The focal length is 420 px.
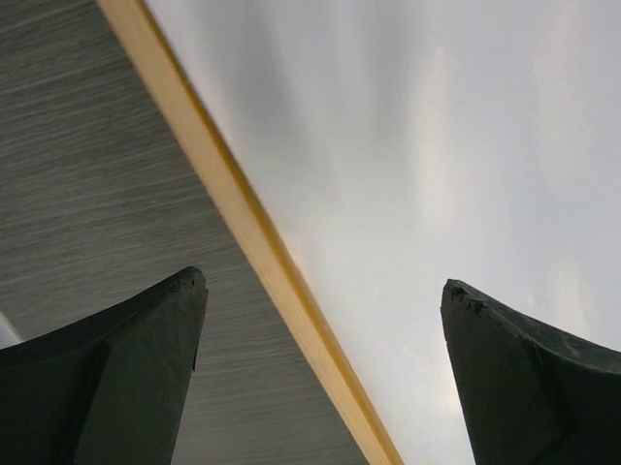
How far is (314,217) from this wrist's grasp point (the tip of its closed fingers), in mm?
85

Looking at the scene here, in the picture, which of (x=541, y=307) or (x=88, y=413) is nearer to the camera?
(x=88, y=413)

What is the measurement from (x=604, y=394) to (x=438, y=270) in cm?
18.5

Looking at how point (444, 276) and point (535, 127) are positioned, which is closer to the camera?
point (535, 127)

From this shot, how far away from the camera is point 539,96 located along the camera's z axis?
0.620 feet

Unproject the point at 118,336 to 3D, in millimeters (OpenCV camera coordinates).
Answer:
(-40, 22, 89)

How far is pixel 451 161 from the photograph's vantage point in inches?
8.21

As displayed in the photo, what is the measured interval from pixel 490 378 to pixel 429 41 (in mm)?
146

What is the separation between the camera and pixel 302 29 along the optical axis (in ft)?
0.61

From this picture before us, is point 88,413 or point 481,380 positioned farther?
point 481,380

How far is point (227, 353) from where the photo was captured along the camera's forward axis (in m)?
0.28

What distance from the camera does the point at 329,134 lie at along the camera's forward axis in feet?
0.68

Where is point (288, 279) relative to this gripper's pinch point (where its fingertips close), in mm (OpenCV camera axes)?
(-17, 7, 84)

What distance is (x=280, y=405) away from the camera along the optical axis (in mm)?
308

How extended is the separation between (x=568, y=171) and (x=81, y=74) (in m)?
0.24

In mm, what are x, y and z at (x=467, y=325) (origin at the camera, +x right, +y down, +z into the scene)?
(45, 27, 118)

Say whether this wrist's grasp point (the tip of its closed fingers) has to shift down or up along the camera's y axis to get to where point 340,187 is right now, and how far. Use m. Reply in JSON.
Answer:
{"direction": "up", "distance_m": 0.042}

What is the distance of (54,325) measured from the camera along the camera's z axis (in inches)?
11.12

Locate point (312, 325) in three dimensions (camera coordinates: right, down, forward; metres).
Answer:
(0.002, 0.055, 0.249)

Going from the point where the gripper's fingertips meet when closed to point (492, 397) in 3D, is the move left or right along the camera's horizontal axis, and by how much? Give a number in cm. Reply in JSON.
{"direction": "right", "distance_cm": 3.9}

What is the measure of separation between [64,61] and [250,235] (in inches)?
4.66

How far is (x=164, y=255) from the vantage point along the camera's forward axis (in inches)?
9.82

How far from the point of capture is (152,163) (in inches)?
8.73

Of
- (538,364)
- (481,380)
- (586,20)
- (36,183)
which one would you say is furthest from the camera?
(36,183)

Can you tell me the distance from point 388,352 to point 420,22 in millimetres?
196

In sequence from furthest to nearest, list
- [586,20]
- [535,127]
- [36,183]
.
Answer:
[36,183], [535,127], [586,20]

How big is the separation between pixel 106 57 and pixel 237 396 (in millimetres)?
231
